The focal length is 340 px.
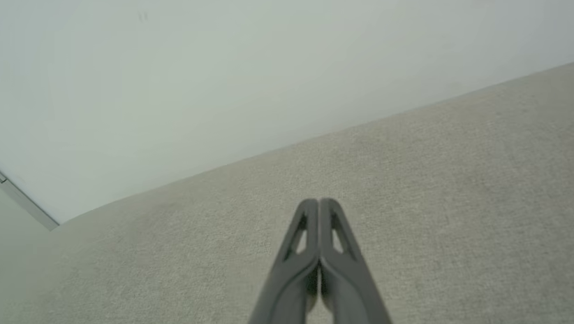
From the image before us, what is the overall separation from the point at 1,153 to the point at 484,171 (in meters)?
1.147

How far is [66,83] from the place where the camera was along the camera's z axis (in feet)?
2.550

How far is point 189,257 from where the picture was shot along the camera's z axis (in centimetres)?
36.9

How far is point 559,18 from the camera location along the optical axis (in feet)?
1.654

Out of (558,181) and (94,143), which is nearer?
(558,181)

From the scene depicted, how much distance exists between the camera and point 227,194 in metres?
0.456

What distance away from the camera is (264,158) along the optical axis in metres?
0.515

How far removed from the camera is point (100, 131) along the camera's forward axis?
82.7 cm

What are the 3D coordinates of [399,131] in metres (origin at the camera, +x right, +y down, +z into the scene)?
(0.138, -0.038, 0.411)

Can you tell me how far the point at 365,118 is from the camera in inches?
26.15

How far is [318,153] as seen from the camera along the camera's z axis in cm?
45.5

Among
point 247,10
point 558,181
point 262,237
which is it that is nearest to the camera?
point 558,181

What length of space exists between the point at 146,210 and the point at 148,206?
0.015 meters

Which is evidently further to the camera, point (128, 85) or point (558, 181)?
point (128, 85)

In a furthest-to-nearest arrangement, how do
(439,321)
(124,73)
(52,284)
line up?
(124,73), (52,284), (439,321)

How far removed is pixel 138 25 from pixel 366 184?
55.6 cm

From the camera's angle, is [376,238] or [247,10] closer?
[376,238]

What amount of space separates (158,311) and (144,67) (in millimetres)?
537

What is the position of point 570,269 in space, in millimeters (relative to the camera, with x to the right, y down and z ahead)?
(173, 65, 187)

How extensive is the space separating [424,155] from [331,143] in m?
0.151

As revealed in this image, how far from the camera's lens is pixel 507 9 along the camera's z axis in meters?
0.517

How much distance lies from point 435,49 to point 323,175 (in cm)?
34.5

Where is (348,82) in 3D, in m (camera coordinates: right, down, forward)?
(0.113, -0.147, 0.635)
